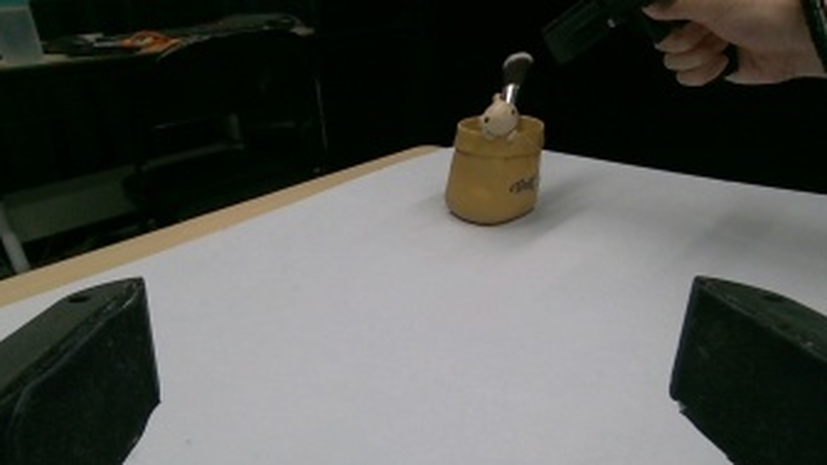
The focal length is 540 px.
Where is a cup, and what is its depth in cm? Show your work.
Pixel: (493, 168)
Edges: (451, 165), (537, 174)
Apparent size = sqrt((537 - 451)^2 + (174 - 165)^2) = 86 px
True size ≈ 7.3 cm
Distance from the camera = focal length * true size / apparent size = 540 * 7.3 / 86 = 45.8 cm
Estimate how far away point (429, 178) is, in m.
0.589
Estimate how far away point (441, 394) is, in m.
0.280
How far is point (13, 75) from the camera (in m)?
1.038
